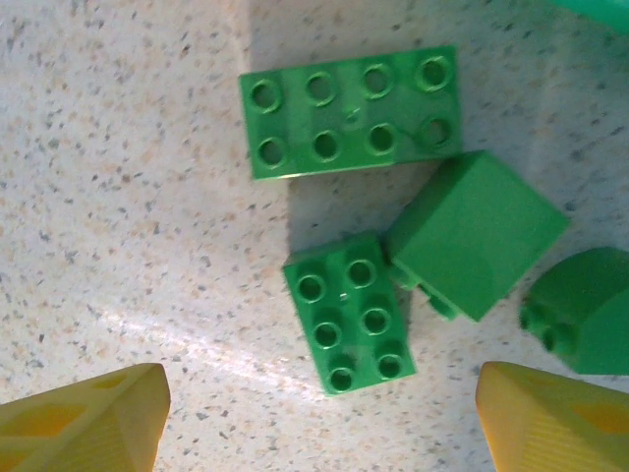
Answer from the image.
Query: Which way would you flick the green lego at 376,110, right or left from the camera's view, to widen its gap to the green brick at 477,226? Answer in JSON.
Result: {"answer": "left"}
Query: Would panning the wrist camera slightly left bring the green brick at 477,226 nearer the image centre? Answer in JSON.
Result: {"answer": "no"}
